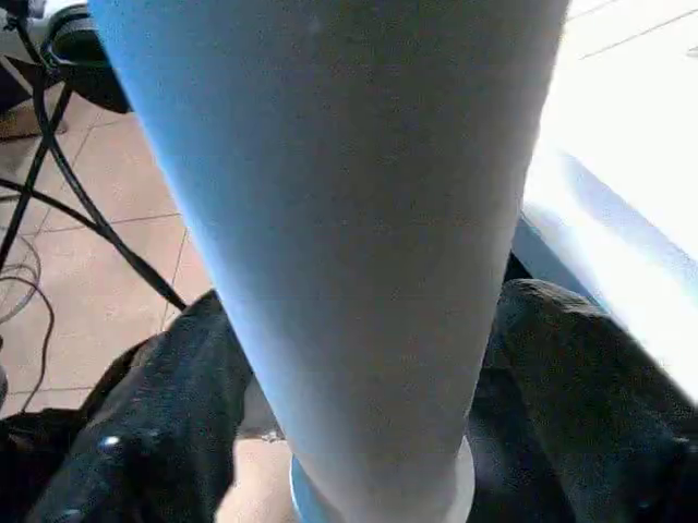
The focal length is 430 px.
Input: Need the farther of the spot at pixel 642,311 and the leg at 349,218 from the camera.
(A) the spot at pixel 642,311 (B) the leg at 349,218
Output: A
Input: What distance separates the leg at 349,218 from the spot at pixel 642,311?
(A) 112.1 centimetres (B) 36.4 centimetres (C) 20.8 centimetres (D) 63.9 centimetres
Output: C
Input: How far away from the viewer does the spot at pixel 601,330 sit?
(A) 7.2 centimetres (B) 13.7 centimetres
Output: A
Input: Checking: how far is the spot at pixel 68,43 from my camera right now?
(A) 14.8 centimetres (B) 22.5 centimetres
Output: B
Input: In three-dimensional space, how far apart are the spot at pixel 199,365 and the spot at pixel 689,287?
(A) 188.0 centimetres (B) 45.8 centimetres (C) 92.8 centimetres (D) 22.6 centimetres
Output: D
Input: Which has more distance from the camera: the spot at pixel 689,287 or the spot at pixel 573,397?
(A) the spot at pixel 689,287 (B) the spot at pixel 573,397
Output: A
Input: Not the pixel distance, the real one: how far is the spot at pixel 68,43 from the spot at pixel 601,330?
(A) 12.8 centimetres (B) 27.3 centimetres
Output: B
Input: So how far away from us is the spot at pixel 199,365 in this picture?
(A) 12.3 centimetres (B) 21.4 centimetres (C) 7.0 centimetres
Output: C
